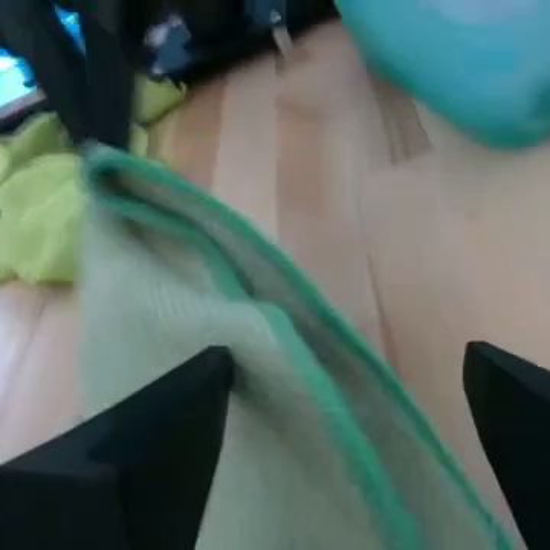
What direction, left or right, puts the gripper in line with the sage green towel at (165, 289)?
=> left
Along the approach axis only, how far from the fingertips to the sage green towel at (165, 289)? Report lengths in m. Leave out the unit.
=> 0.023
